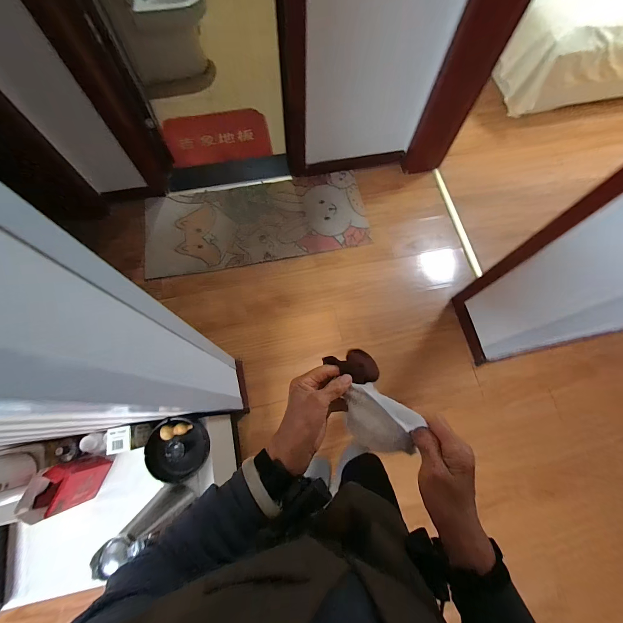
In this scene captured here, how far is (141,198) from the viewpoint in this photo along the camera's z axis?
1.703m

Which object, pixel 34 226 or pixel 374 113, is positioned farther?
pixel 374 113

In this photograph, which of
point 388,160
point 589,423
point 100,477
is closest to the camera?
point 100,477

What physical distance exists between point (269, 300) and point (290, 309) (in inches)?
4.97

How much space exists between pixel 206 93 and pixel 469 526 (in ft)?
8.977

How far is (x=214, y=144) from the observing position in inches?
75.71

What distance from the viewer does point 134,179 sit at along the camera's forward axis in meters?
1.581

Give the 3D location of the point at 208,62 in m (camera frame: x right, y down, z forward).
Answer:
(-0.706, -1.700, 2.037)

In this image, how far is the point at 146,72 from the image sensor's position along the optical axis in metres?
1.804

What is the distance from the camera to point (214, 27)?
76.25 inches

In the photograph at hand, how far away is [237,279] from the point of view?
62.17 inches

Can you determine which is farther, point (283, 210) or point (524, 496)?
point (283, 210)

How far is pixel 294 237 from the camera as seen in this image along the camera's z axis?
1.632 m

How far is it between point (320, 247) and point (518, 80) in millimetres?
1373

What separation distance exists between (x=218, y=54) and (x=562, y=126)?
87.83 inches

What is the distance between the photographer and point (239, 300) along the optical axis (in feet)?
4.997

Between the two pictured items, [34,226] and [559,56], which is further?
[559,56]

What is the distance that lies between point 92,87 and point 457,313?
1811mm

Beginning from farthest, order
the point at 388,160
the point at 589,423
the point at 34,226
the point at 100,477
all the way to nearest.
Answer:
1. the point at 388,160
2. the point at 589,423
3. the point at 100,477
4. the point at 34,226

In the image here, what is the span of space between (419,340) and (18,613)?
1814 millimetres

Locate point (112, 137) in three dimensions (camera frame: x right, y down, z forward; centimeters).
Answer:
(-89.9, -78.5, 134.9)

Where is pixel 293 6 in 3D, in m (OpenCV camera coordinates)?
(-0.059, -1.023, 1.000)

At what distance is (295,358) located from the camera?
1400 millimetres
